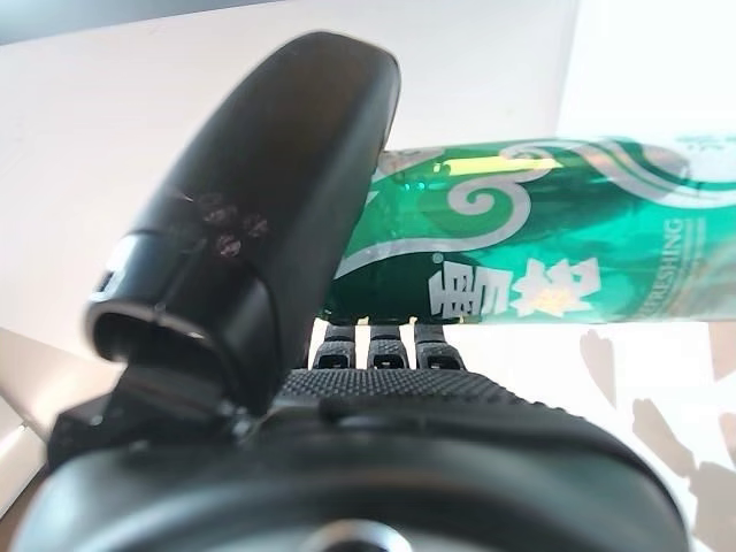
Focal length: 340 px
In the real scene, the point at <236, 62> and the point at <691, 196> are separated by 11 in, point to point.
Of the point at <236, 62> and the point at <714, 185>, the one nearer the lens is the point at <714, 185>.
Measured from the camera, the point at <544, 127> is 10 in away.
